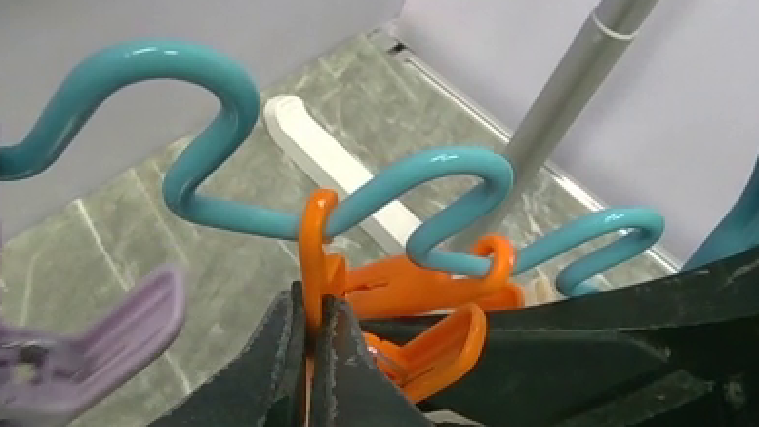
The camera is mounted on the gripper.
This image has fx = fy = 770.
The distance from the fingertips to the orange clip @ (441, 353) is 28 millimetres.
